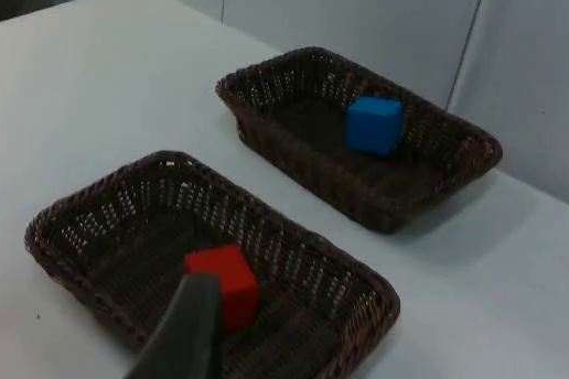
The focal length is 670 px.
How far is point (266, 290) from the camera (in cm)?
61.2
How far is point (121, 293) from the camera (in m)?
0.601
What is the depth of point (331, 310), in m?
0.586
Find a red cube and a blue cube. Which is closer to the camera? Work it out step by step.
Red cube: at (224, 262), depth ~ 56.9 cm
Blue cube: at (374, 119), depth ~ 75.7 cm
Compare the depths: 56.9 < 75.7
Closer: red cube
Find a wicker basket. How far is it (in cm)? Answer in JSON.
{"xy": [288, 100], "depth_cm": 86.8}
